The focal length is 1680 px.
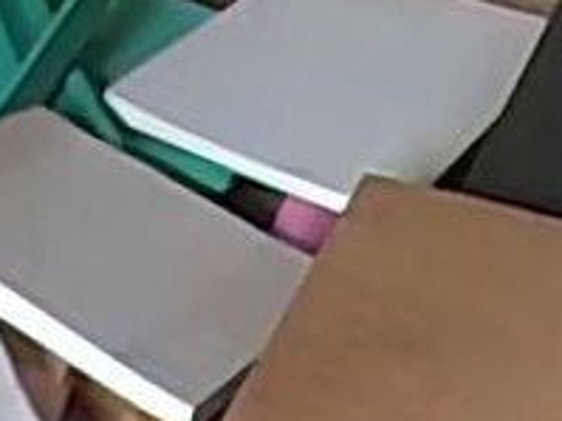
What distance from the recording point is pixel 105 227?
784 millimetres

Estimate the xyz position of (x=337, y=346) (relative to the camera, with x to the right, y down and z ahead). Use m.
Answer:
(0.023, 0.056, 0.702)

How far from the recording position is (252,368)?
0.701m

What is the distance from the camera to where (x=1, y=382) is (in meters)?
0.696

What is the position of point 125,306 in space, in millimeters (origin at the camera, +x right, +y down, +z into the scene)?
(-65, 41, 735)

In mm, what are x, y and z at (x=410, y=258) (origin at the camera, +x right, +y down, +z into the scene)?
(56, 21, 733)

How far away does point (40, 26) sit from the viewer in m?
0.943

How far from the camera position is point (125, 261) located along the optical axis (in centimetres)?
76.2

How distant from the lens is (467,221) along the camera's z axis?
2.432 ft

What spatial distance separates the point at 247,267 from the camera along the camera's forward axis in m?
0.787

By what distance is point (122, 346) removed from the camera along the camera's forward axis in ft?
2.356

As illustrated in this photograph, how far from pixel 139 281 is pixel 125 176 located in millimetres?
94

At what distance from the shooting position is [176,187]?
82.9 cm
